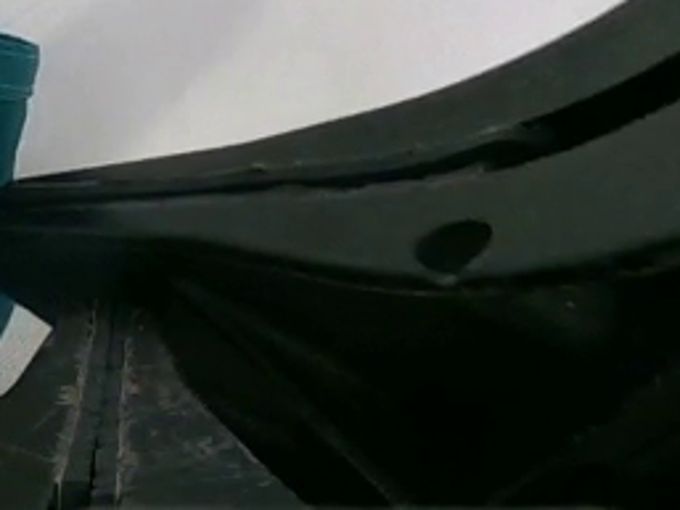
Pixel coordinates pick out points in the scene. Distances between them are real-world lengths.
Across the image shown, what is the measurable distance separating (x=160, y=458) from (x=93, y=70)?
0.143 metres

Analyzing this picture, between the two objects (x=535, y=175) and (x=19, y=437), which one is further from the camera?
(x=535, y=175)

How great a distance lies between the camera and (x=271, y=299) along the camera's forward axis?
13.5 centimetres

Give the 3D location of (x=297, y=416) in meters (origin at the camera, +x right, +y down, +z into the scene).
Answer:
(-0.006, 0.022, 0.141)

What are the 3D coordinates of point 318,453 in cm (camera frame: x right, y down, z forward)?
(-0.3, 2.7, 14.3)

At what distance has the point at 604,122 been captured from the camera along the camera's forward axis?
4.75 inches

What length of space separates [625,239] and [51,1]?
13.9 cm

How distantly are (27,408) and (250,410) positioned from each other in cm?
5.1

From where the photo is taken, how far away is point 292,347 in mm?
140

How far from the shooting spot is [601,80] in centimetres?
12.1

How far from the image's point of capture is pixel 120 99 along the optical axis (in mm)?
221

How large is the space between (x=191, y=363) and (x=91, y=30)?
0.319ft

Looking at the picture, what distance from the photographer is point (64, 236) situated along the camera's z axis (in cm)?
14.1

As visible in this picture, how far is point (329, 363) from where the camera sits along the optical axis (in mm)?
140

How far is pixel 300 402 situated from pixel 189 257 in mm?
25

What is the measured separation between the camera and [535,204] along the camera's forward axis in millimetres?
113

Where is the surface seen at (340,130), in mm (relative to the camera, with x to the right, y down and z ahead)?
(0, -17, 140)

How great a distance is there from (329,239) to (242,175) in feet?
0.067

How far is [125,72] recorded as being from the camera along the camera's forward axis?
0.221 m
